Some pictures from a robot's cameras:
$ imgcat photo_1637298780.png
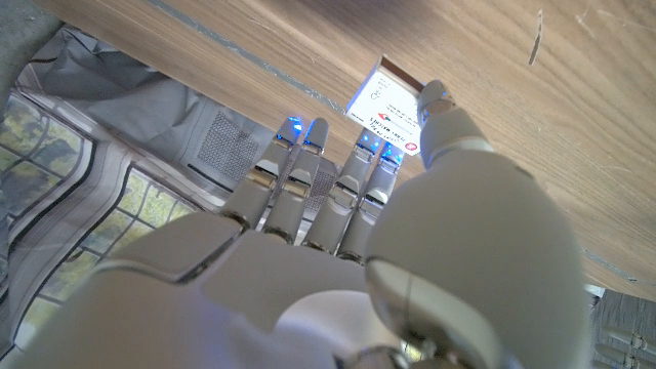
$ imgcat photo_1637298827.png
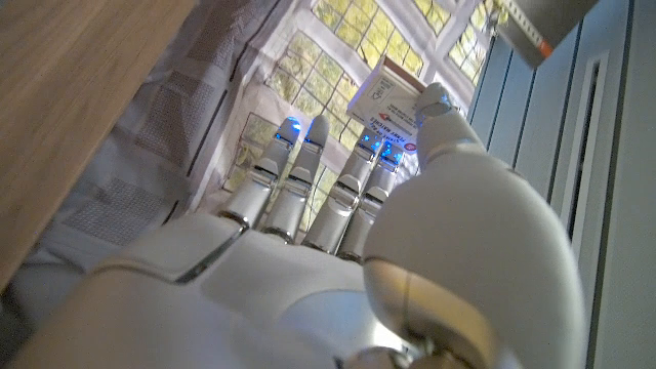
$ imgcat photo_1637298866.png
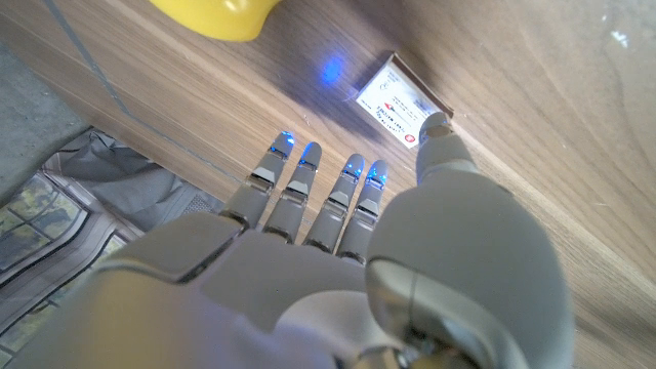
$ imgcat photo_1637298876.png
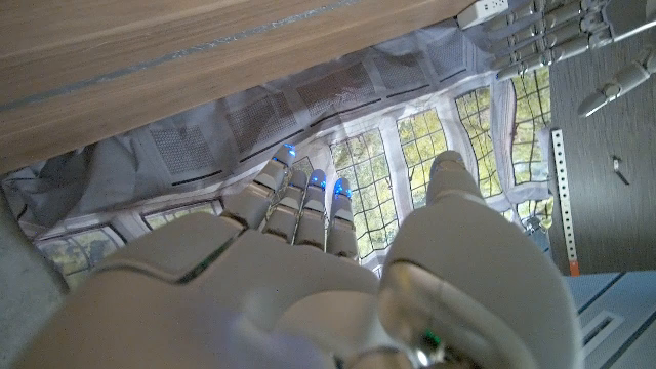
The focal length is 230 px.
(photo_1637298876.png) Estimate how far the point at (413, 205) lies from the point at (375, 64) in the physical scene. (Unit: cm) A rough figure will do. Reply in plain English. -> Close to 42 centimeters.
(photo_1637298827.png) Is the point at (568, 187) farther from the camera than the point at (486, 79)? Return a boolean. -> false
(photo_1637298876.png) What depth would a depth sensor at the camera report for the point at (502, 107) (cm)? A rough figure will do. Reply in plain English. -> That's 81 centimeters.
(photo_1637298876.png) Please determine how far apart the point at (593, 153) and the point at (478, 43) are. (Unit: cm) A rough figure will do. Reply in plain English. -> Around 69 centimeters.
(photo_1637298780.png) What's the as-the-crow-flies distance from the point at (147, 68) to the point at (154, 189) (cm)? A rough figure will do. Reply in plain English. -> 25 centimeters or so.
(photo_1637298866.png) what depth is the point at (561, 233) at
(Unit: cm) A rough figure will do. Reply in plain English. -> Somewhere near 20 centimeters.
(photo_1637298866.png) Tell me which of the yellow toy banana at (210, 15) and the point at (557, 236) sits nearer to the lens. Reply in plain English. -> The yellow toy banana at (210, 15) is nearer the lens.
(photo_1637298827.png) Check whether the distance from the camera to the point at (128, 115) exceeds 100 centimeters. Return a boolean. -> false
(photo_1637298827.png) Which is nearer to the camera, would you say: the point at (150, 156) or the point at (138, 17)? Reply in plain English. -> Pretty sure it's the point at (138, 17).
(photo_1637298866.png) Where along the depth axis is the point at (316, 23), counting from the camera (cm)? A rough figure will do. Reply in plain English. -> That's 14 centimeters.
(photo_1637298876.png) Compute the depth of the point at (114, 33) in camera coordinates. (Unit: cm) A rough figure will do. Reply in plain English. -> Roughly 25 centimeters.
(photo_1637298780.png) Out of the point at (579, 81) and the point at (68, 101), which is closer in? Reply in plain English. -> That would be the point at (579, 81).
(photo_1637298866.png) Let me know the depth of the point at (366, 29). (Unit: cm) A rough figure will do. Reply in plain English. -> The point at (366, 29) sits about 13 centimeters away.
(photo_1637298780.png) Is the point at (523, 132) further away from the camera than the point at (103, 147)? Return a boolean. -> false
